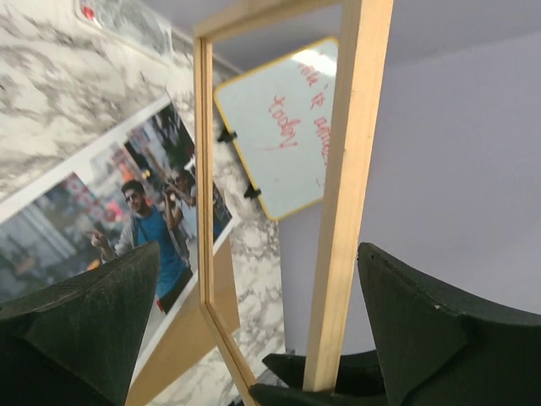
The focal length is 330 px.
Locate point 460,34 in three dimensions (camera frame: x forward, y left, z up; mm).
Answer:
(678, -386, 357)

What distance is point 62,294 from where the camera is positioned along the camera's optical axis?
0.286ft

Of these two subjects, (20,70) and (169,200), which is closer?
(20,70)

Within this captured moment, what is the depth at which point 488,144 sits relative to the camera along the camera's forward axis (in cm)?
73.5

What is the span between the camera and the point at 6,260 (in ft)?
1.13

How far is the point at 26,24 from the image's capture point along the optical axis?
14.97 inches

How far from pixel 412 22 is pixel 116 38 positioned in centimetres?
53.0

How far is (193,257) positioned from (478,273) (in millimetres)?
633

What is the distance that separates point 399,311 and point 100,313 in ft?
0.29

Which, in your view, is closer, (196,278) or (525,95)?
(196,278)

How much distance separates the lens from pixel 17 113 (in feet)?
1.20

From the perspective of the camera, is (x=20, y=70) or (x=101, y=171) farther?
(x=101, y=171)

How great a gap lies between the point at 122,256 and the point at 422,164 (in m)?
0.80

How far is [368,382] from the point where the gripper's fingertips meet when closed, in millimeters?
182

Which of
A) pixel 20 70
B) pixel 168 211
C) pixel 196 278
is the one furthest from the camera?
pixel 196 278

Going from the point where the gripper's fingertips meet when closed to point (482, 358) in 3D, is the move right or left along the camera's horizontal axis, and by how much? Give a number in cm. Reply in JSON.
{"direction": "right", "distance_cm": 4.6}

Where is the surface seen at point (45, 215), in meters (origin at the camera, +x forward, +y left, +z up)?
(0.382, 0.266, -0.009)

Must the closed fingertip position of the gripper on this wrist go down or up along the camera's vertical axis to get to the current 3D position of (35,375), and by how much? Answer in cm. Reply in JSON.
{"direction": "down", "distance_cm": 1.8}

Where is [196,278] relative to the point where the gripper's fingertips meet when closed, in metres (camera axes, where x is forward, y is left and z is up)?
(0.460, 0.135, -0.113)

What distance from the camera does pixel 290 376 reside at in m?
0.27

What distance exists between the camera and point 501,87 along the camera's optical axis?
0.72 m

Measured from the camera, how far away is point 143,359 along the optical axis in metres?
0.49

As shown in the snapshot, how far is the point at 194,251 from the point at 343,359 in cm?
39.6

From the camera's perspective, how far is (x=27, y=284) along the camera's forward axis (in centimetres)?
36.1

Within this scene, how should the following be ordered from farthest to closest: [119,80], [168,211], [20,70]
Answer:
[168,211] → [119,80] → [20,70]

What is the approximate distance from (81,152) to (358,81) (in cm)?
38.8

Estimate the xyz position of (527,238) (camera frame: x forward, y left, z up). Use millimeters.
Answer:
(710, -550, -67)
